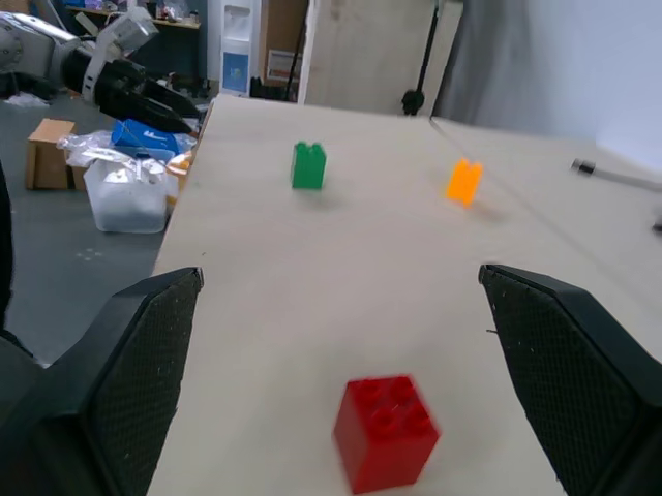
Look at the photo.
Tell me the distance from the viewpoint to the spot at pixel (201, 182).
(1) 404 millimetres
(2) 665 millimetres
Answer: 1
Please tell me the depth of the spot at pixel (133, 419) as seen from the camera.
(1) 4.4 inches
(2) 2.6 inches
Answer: 2
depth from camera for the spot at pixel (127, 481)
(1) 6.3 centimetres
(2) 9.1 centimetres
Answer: 1
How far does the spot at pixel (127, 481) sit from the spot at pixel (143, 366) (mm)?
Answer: 17 millimetres
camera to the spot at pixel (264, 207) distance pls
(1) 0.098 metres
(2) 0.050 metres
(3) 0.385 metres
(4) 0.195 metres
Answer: 3
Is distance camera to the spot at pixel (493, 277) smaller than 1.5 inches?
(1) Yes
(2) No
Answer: 2
